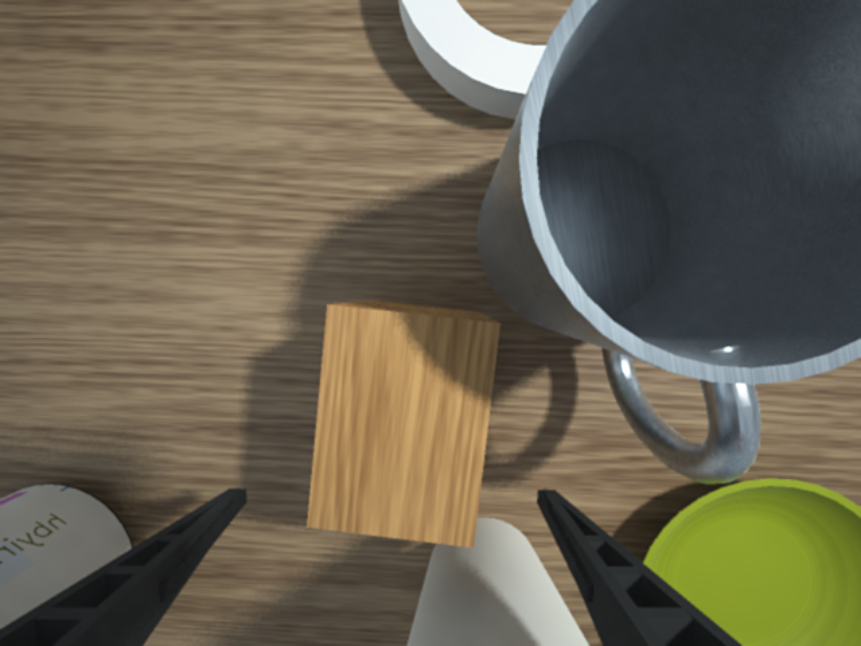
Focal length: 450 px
<question>Work out how far the gripper fingertips are from the block. Tell me briefly.</question>
<answer>Around 1 in, I'd say.</answer>
<question>To aim at the bowl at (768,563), where should the TCP go, across and up or down? Tell me briefly.</question>
<answer>The move is 6 in right and 2 in down.</answer>
<question>How far ahead of your fingertips is the bowl, counting only the way the gripper faces? Tell me briefly.</question>
<answer>The bowl: 2 in.</answer>
<question>Is the gripper going to be short of the surface at (503,346) even after moving 5 in in the direction it points?</question>
<answer>No.</answer>
<question>Let me know if the mug located at (689,203) or the cup located at (491,595) is nearer to the fingertips. Tell me briefly.</question>
<answer>The cup, it's closer.</answer>
<question>How far forward until the jaws are level with the surface at (129,53)? Tell me briefly.</question>
<answer>Still 3 in.</answer>
<question>The surface at (129,53) is on the left or the right of the end effector? Tell me briefly.</question>
<answer>Easy: left.</answer>
